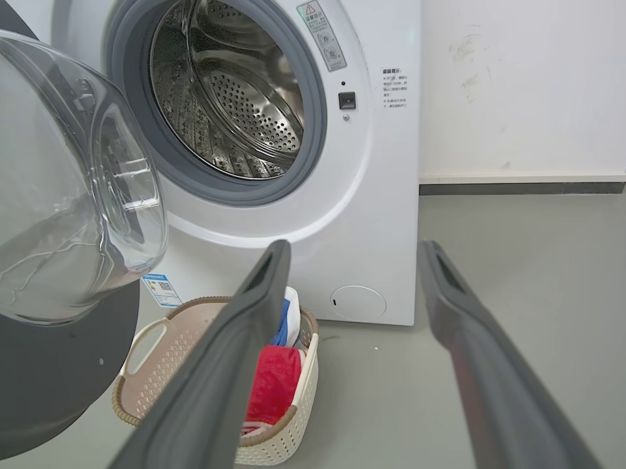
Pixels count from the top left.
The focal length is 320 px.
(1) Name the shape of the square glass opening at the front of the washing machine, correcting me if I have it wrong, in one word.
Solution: Round
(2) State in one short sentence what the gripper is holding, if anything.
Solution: The gripper is open and isn't holding anything.
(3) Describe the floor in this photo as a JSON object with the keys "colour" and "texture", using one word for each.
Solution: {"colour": "grey", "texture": "smooth"}
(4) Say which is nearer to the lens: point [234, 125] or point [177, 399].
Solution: Point [177, 399]
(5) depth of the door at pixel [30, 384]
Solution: About 287 mm
